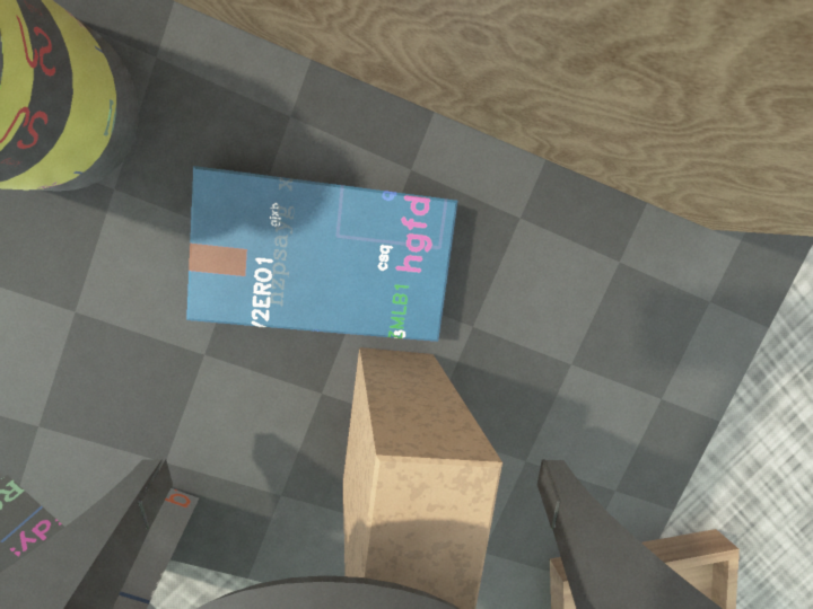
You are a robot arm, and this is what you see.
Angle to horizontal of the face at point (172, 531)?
About 90°
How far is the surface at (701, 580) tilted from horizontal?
About 0°
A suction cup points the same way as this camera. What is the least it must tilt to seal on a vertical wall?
About 76°
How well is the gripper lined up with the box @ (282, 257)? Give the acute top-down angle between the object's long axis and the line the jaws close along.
About 6°
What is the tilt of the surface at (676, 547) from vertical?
About 0°
